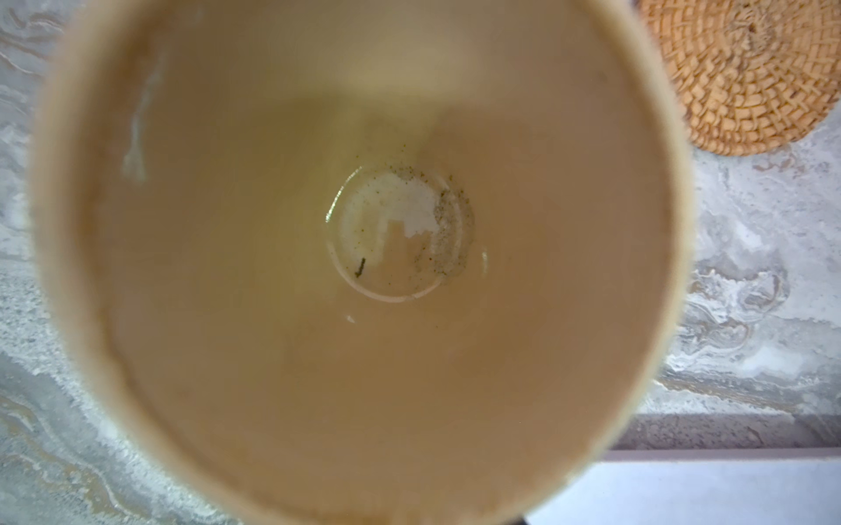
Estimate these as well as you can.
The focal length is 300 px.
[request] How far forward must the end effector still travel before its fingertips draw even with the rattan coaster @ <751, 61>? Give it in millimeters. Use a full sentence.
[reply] The gripper's remaining advance to be level with the rattan coaster @ <751, 61> is 94 mm.
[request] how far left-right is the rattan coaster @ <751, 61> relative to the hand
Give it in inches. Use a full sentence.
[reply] To line the gripper up with the rattan coaster @ <751, 61>, it needs to move 6.0 in right.
